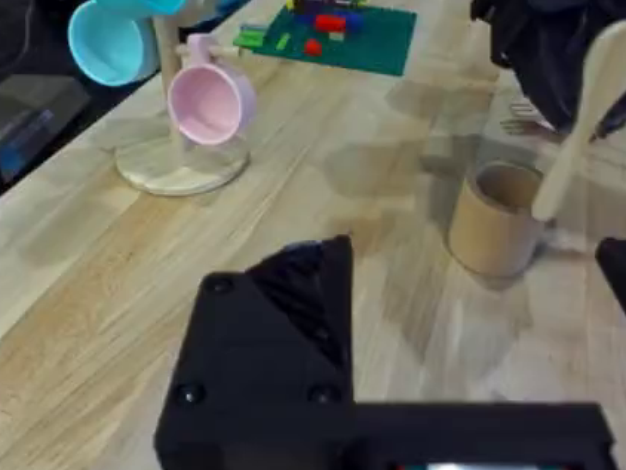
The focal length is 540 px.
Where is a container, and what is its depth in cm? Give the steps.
Position in the image: (497, 221)
Edge pixels: (485, 277), (513, 161)
Size in the image = √((513 - 485)² + (277 - 161)²) = 119 px
Actual size ≈ 8.1 cm
Distance = focal length × actual size / size in the image = 540 × 8.1 / 119 = 36.8 cm
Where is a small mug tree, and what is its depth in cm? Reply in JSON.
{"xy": [171, 57], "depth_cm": 36.8}
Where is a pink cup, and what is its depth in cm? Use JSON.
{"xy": [211, 101], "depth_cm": 37.9}
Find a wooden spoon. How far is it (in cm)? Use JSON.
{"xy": [588, 107], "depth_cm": 26.3}
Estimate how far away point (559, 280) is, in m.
0.370
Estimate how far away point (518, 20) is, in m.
0.300
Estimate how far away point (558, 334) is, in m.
0.337
